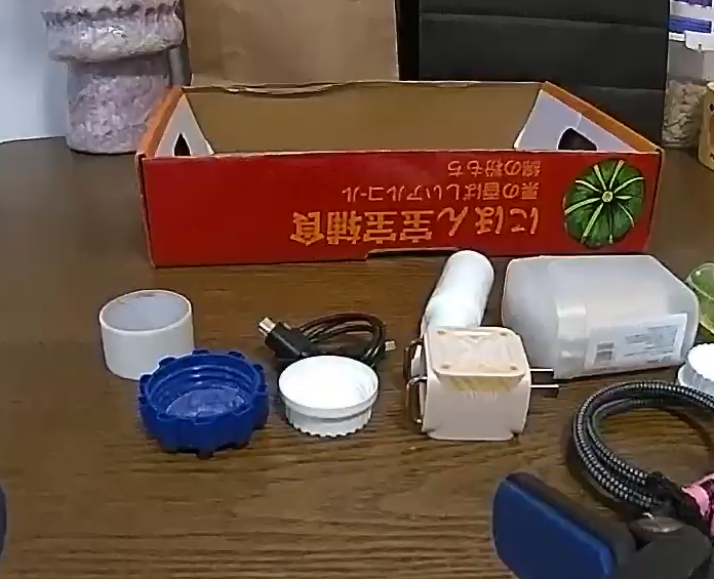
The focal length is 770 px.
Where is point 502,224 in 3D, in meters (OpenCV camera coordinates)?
(0.090, -0.040, 0.468)

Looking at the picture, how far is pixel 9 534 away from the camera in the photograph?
0.810 ft

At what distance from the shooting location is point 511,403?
0.986ft

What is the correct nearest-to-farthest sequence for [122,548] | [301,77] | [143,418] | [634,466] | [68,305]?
[122,548] < [634,466] < [143,418] < [68,305] < [301,77]

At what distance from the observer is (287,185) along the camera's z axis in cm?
43.9

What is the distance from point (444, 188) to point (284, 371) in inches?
7.09

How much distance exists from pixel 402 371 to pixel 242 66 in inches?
17.87

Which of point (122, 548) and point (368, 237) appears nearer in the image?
point (122, 548)

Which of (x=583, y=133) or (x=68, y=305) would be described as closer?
(x=68, y=305)

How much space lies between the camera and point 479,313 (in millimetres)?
370

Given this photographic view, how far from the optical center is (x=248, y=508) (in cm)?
27.0

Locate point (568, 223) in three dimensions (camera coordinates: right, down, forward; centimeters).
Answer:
(13.5, -4.1, 47.3)

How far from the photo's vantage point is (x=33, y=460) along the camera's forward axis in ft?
0.939

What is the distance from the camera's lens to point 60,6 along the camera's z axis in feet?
2.019

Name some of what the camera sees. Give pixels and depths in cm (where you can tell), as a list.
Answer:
- white ring (146,331)
- white plastic box (600,316): 33.5 cm
- small black cable (328,333)
- braided coiled cable (672,449)
- beige charger plug (472,395): 30.0 cm
- white cap (328,395): 31.1 cm

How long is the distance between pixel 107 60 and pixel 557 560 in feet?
2.101

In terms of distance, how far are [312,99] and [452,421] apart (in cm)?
40.6

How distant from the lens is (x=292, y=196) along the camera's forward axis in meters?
0.442
